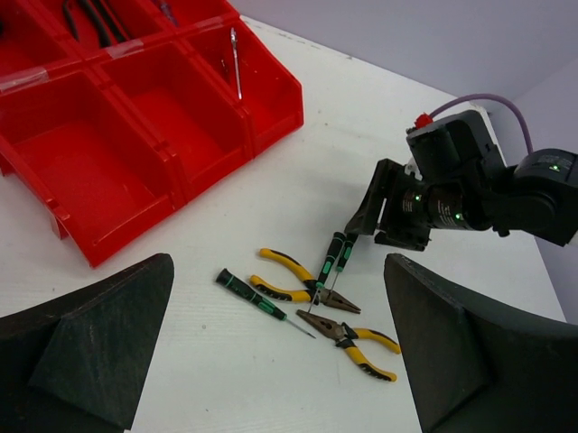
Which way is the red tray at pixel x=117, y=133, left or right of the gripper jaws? left
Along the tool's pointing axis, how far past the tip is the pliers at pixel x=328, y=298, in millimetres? approximately 136 millimetres
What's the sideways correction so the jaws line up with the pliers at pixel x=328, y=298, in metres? right: 0.055 metres
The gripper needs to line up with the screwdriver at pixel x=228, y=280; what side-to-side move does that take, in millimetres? left: 68 millimetres
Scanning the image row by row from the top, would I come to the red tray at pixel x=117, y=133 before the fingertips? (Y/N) Y
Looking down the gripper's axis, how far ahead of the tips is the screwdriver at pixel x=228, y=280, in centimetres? approximately 12.7 centimetres
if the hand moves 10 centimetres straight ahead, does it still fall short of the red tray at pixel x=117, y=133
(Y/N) Y
